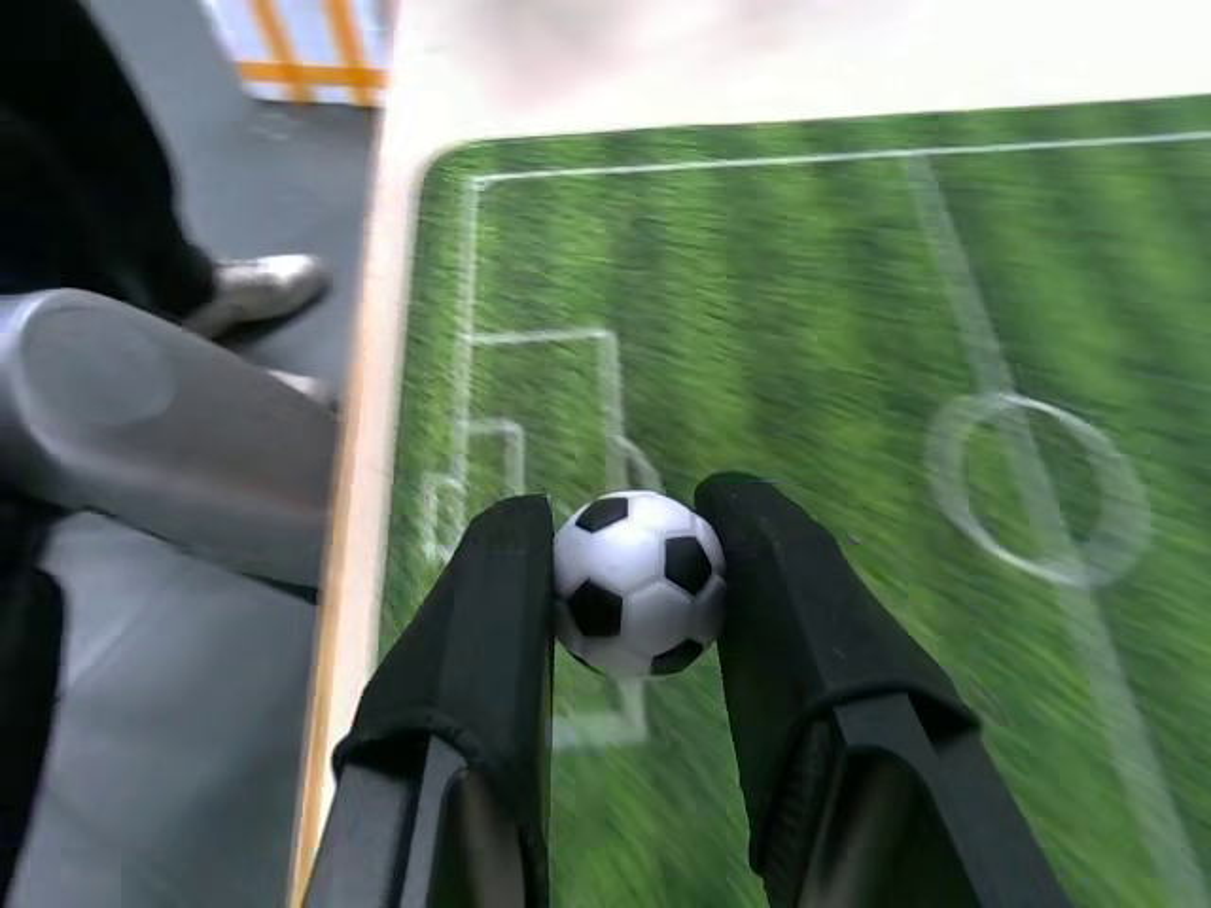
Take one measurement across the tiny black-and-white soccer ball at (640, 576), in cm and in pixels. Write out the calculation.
Physical span: about 2.1 cm
Edges: (640, 490), (640, 680)
Span in pixels = 680 - 490 = 190 px
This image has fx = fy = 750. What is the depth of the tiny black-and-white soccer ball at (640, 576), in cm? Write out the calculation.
Distance from the camera = focal length * physical span / span in pixels = 750 * 2.1 / 190 = 8.3 cm
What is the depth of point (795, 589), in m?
0.069
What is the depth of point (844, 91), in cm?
18.5
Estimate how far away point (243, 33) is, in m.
1.014
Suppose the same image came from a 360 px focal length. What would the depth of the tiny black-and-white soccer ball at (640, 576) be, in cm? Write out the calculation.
Distance from the camera = focal length * physical span / span in pixels = 360 * 2.1 / 190 = 4.0 cm
